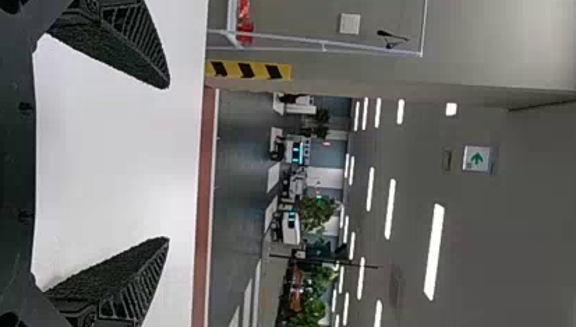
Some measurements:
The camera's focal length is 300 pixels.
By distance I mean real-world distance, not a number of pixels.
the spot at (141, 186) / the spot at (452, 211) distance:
12.9ft
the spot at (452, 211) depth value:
11.8ft
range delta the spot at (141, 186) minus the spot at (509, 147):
-7.4ft
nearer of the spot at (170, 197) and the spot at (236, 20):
The spot at (170, 197)
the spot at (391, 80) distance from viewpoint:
6.4ft
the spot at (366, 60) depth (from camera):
6.4ft
